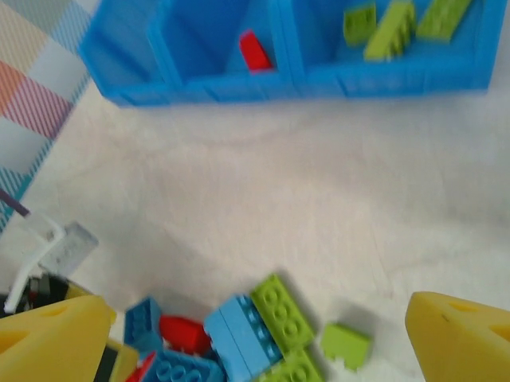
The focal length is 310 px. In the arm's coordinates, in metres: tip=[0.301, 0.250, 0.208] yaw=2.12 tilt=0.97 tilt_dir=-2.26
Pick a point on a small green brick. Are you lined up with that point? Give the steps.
Small green brick: at (344, 342)
Going straight down, the gripper lands at: (360, 327)
Error right in the image ≈ -0.008 m
Error up in the image ≈ -0.011 m
Image right, in the arm's axes = (cos(yaw), sin(yaw)) = (cos(2.12), sin(2.12)) = (-0.522, 0.853)
Image up, in the arm's axes = (-sin(yaw), cos(yaw)) = (-0.853, -0.522)
Move = error right × image right + error up × image up = -0.008 × (-0.522, 0.853) + (-0.011) × (-0.853, -0.522) = (0.014, -0.001) m
Target = tip + move = (0.301, 0.250) + (0.014, -0.001) = (0.315, 0.249) m
Distance to move = √(0.014² + (-0.001)²) = 0.014 m
Lined up (within 0.02 m)? 0.014 < 0.02, so yes
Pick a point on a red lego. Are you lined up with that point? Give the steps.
Red lego: at (253, 53)
Going straight down, the gripper lands at: (360, 327)
Error right in the image ≈ -0.069 m
Error up in the image ≈ 0.293 m
Image right, in the arm's axes = (cos(yaw), sin(yaw)) = (cos(2.12), sin(2.12)) = (-0.522, 0.853)
Image up, in the arm's axes = (-sin(yaw), cos(yaw)) = (-0.853, -0.522)
Move = error right × image right + error up × image up = -0.069 × (-0.522, 0.853) + 0.293 × (-0.853, -0.522) = (-0.214, -0.212) m
Target = tip + move = (0.301, 0.250) + (-0.214, -0.212) = (0.087, 0.038) m
Distance to move = √((-0.214)² + (-0.212)²) = 0.301 m
Lined up (within 0.02 m)? 0.301 ≥ 0.02, so no
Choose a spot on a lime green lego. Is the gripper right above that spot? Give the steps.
Lime green lego: at (291, 330)
Going straight down, the gripper lands at: (360, 327)
Error right in the image ≈ -0.056 m
Error up in the image ≈ -0.002 m
Image right, in the arm's axes = (cos(yaw), sin(yaw)) = (cos(2.12), sin(2.12)) = (-0.522, 0.853)
Image up, in the arm's axes = (-sin(yaw), cos(yaw)) = (-0.853, -0.522)
Move = error right × image right + error up × image up = -0.056 × (-0.522, 0.853) + (-0.002) × (-0.853, -0.522) = (0.031, -0.047) m
Target = tip + move = (0.301, 0.250) + (0.031, -0.047) = (0.332, 0.203) m
Distance to move = √(0.031² + (-0.047)²) = 0.056 m
Lined up (within 0.02 m)? 0.056 ≥ 0.02, so no
